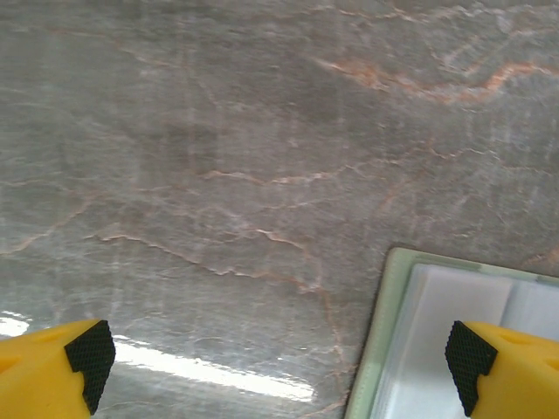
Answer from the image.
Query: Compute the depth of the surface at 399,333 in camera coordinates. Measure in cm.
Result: Looks like 18.2cm.
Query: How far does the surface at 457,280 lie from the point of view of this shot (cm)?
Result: 17.3cm or so.
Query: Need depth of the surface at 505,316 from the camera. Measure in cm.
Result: I'd say 18.7cm.
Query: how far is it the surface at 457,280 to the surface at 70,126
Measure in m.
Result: 0.187m
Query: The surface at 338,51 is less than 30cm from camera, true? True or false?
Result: true
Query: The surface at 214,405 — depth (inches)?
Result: About 6.4in.
